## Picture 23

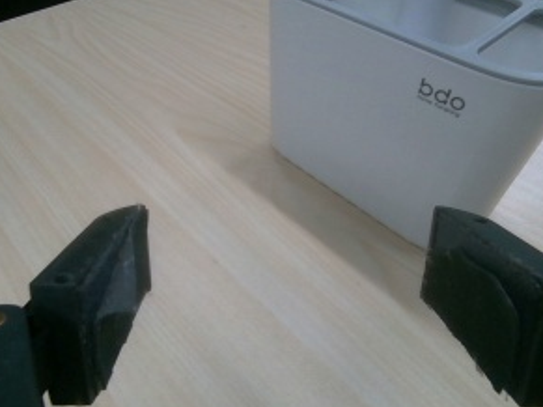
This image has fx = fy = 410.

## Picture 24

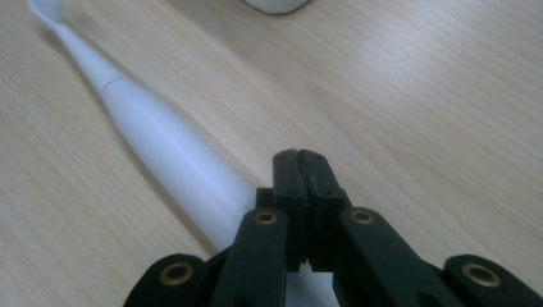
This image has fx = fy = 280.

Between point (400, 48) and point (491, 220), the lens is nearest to point (491, 220).
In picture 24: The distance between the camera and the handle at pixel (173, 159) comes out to 0.125 metres.
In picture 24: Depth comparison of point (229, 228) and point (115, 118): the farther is point (115, 118).
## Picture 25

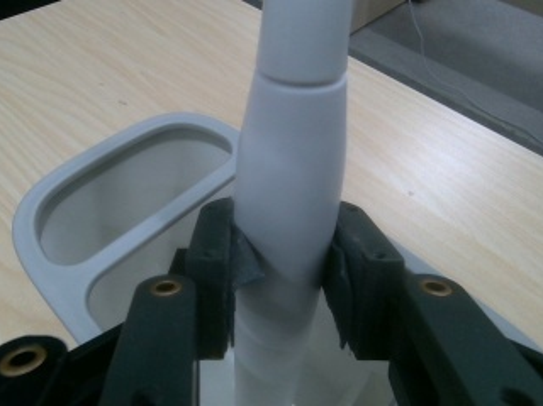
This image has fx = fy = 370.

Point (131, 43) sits 0.348 metres from the camera.
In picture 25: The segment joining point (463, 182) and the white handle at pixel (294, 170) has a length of 0.257 metres.
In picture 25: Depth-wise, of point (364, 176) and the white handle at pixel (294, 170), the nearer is the white handle at pixel (294, 170).
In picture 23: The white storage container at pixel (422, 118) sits 0.182 metres from the camera.
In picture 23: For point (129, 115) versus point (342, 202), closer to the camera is point (342, 202).
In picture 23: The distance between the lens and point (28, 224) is 0.238 metres.
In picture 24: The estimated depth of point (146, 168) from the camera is 0.130 metres.
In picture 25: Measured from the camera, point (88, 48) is 0.336 metres away.
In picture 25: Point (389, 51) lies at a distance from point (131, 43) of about 1.657 metres.
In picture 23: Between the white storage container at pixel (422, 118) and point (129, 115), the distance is 0.223 metres.
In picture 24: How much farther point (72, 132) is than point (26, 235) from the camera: 0.021 metres.
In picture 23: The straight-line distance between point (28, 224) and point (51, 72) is 0.180 metres.
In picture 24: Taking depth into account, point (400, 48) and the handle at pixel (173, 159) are 0.157 metres apart.
